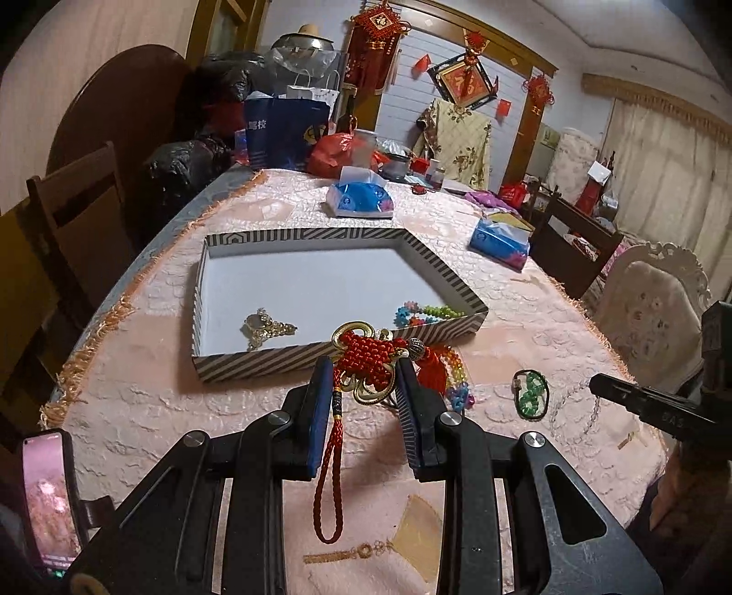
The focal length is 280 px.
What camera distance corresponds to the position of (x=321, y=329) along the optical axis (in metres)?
0.302

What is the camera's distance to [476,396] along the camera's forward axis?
26.2cm

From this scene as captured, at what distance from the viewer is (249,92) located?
94.3 cm

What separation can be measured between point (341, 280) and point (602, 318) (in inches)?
35.97

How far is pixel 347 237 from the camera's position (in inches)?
17.51

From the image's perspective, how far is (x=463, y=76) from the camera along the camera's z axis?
7.193ft

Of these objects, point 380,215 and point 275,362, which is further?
point 380,215

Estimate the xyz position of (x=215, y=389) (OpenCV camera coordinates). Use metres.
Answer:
(-0.129, 0.079, 0.216)

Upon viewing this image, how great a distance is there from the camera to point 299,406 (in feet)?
0.280

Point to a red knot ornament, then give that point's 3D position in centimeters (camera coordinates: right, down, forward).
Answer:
(367,356), at (0.2, 2.6, 12.8)

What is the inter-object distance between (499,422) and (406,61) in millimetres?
3116

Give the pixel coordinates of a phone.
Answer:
(47, 498)

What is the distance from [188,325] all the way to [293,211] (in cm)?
36.1

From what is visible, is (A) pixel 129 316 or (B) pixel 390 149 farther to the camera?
(B) pixel 390 149

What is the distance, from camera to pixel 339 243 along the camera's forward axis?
17.51 inches

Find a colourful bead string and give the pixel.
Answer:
(430, 314)

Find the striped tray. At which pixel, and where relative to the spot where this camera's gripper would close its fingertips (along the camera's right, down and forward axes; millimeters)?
(257, 366), offset (-90, 23, 97)

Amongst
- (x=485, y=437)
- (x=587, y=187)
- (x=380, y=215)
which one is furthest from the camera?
(x=587, y=187)

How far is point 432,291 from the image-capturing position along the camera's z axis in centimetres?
40.1

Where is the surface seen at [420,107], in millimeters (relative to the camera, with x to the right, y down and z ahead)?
(605, -2001, 2396)

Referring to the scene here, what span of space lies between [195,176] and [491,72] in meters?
3.270
